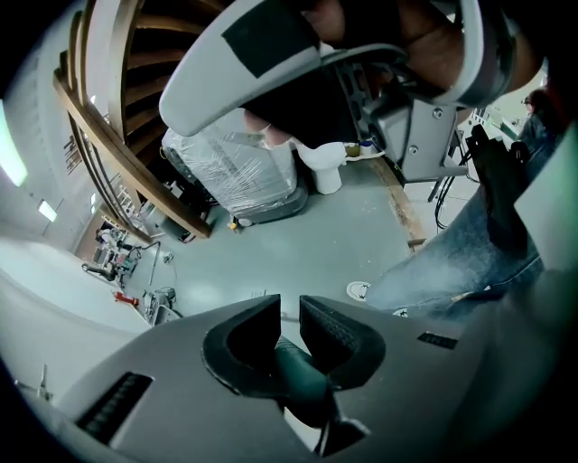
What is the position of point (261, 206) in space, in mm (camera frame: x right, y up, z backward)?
(-268, 235, -1280)

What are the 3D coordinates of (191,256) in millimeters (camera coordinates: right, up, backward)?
(-1377, -356, -1676)

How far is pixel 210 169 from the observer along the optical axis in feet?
3.104

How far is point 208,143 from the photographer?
0.769 m

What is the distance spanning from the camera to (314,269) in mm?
1077

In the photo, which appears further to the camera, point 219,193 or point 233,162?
point 219,193

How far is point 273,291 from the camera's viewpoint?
1093 mm

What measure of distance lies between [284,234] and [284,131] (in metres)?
1.270

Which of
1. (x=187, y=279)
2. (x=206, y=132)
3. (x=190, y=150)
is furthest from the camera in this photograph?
(x=187, y=279)

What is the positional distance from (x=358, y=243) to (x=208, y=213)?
2206mm

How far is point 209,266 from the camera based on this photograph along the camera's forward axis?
1466 mm

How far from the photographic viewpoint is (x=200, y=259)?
5.203 ft

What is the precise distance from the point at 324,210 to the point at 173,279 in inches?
88.07

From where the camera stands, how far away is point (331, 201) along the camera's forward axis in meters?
1.381

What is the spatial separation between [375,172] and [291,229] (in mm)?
1218

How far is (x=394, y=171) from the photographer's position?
128.9 centimetres

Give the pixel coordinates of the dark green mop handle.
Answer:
[303, 379]

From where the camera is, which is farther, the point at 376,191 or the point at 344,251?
the point at 376,191
